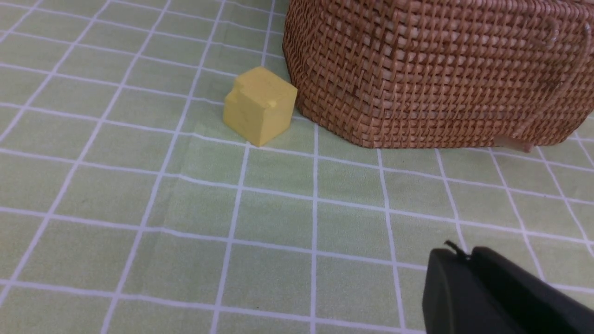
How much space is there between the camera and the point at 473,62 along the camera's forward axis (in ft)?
0.883

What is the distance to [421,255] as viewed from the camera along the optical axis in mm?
258

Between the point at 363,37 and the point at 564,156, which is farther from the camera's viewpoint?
the point at 564,156

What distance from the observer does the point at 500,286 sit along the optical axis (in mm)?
97

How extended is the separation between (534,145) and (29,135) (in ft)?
1.228

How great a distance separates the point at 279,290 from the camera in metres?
0.222

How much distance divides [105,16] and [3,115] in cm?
14.0

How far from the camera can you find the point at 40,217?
22.2 cm

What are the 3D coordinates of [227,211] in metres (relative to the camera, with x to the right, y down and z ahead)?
(-0.043, 0.023, 0.250)

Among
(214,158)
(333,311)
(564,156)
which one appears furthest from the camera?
(564,156)

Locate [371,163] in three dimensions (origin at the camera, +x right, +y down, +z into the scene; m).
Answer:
(0.052, -0.007, 0.306)

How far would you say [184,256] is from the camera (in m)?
0.224

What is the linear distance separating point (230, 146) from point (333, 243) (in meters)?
0.098

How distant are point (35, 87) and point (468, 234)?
307mm

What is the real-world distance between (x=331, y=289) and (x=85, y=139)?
6.96 inches

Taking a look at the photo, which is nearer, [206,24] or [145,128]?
[145,128]

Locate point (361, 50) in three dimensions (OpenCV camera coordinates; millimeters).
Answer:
(39, -77, 265)

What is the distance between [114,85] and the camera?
11.98 inches

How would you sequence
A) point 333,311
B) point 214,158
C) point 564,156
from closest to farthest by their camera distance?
1. point 333,311
2. point 214,158
3. point 564,156

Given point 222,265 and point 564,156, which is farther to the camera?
point 564,156

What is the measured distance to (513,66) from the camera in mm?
275

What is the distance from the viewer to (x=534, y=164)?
1.110 ft

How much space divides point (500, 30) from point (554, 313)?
218 mm
